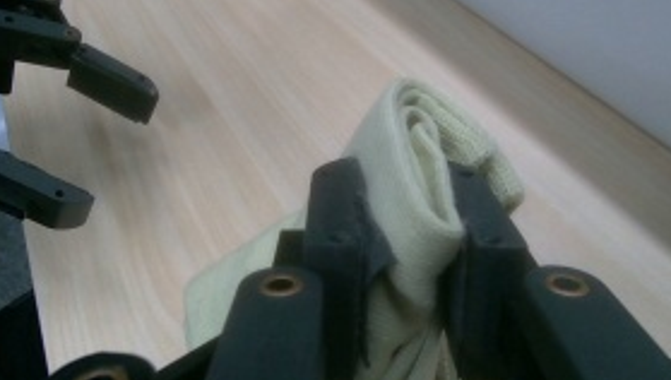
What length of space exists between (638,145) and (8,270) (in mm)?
1201

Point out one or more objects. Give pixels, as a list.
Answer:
- cloth (424, 133)

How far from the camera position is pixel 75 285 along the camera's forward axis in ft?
0.746

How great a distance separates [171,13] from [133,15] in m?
0.031

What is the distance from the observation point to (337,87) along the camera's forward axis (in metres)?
0.255

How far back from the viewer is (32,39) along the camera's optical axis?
0.221m

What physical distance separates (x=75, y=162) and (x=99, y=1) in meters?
0.158

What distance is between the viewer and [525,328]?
6.6 cm

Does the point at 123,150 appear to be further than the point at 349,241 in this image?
Yes

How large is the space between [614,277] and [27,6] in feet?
0.854

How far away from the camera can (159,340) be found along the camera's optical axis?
0.662 feet

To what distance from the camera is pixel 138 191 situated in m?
0.250

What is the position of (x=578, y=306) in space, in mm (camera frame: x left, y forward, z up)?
(-30, 63, -14)

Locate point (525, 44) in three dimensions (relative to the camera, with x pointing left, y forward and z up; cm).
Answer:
(-8.5, 22.9, 6.5)

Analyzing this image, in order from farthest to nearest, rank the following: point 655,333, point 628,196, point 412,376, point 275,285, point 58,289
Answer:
point 58,289 → point 628,196 → point 655,333 → point 412,376 → point 275,285

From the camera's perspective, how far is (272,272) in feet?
0.235

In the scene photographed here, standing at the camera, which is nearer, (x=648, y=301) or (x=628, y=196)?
(x=648, y=301)

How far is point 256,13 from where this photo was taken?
12.21 inches
